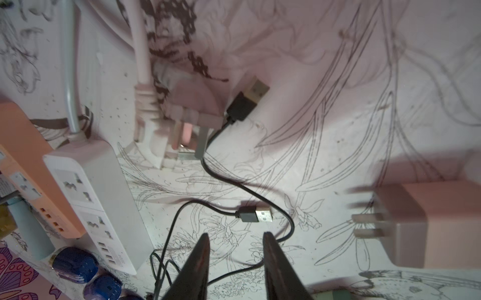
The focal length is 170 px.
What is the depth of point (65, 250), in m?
0.30
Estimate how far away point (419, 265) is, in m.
0.10
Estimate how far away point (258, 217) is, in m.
0.14
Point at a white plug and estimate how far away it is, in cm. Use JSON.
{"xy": [82, 165], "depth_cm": 14.3}
